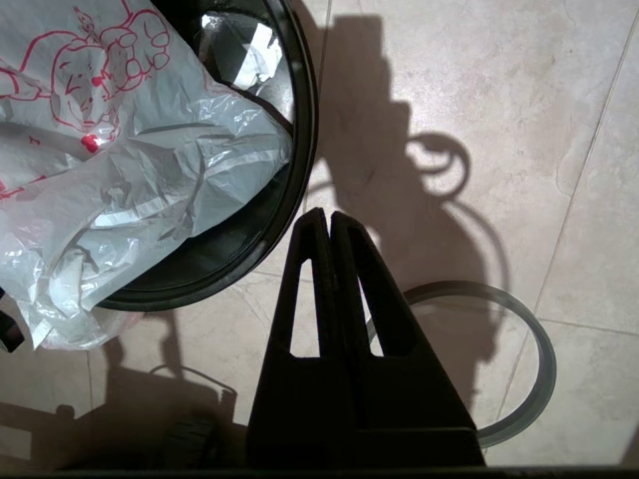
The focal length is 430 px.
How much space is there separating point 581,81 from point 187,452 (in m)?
0.652

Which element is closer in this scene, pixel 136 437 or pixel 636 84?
pixel 636 84

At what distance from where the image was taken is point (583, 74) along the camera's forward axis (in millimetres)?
455

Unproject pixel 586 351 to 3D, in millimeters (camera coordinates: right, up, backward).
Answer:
(342, -144, -561)

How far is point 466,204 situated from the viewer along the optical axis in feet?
1.678

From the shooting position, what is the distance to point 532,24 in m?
0.442

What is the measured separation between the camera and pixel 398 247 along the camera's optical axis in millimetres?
537

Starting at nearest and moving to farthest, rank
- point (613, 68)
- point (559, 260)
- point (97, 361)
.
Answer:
point (613, 68), point (559, 260), point (97, 361)

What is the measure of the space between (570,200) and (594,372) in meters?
0.240

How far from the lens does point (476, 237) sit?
52.4 cm

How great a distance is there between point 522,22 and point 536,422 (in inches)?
20.25

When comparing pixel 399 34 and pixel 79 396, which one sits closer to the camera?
pixel 399 34

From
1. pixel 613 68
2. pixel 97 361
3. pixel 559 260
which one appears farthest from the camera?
pixel 97 361

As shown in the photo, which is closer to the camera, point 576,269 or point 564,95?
point 564,95

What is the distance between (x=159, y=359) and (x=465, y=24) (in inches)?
23.37

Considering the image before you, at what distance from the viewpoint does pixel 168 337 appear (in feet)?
2.019

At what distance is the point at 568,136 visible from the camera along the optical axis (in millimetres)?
477

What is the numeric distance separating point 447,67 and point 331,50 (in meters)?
0.126

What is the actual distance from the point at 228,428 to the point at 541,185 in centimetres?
56.0

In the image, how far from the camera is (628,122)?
1.531 feet

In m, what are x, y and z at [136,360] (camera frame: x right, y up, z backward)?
(-0.281, -0.187, -0.635)

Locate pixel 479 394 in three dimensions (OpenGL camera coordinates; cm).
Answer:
(22.0, -21.4, -59.6)

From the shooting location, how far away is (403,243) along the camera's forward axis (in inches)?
21.06
